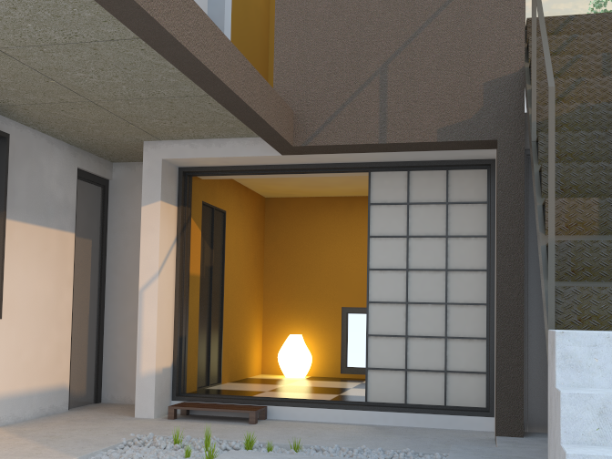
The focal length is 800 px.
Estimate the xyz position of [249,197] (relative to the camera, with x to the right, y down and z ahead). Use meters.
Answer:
(-0.62, -0.35, 8.78)

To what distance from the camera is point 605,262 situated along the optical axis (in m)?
3.66

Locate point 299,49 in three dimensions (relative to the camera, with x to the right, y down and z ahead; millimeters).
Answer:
(-52, -1299, 5885)

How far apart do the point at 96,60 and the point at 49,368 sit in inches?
112

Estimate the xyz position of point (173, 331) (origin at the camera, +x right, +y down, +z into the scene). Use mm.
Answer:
(-1093, 838, 6564)

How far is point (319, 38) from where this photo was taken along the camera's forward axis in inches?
231

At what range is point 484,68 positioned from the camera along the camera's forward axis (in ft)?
18.3

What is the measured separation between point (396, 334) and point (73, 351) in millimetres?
2704

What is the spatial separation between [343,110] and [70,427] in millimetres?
2960

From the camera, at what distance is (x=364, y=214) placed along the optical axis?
919cm

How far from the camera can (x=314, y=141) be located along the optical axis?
5786mm

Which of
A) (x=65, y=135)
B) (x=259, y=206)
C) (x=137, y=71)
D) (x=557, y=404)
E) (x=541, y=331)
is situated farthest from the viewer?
(x=259, y=206)

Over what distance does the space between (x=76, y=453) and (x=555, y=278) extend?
2804mm

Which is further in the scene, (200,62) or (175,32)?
(200,62)

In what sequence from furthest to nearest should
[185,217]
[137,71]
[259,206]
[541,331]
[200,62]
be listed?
[259,206]
[185,217]
[541,331]
[137,71]
[200,62]

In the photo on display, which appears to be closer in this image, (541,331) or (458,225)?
(541,331)

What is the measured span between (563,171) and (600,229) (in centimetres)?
43

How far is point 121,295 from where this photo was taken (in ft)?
23.6

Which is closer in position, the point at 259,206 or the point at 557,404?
the point at 557,404

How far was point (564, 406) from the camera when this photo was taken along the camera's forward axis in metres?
2.89

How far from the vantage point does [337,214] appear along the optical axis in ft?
30.3

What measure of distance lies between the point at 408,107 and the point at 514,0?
994 mm

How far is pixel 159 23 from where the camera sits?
3402 millimetres
